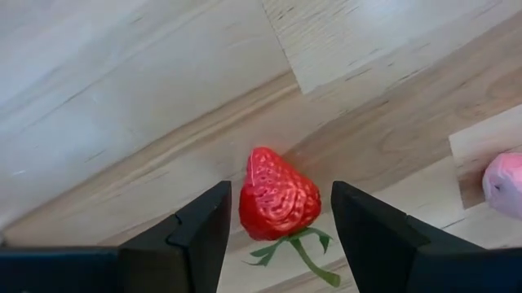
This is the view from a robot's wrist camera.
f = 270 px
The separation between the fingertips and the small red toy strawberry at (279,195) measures 1.7 cm.
